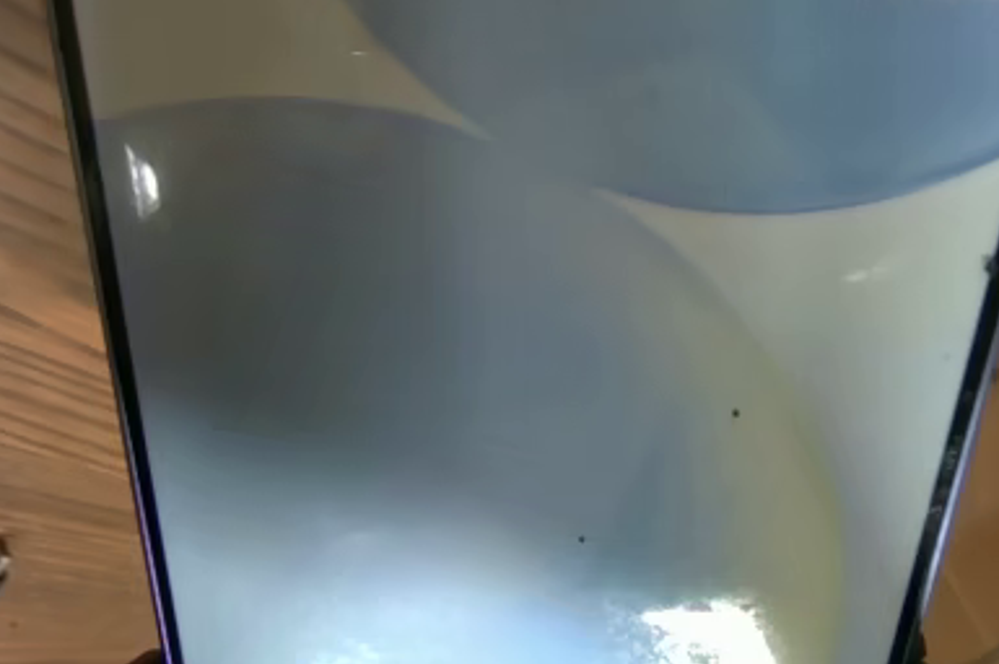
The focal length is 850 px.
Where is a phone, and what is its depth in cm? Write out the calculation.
Position in the image: (559, 201)
Opposite edges: (120, 399), (979, 399)
Size in the image = 979 − 120 = 859 px
Actual size ≈ 7.6 cm
Distance = focal length × actual size / size in the image = 850 × 7.6 / 859 = 7.5 cm
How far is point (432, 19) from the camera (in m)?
0.063
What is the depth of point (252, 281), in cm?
7.0
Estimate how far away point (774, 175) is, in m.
0.067
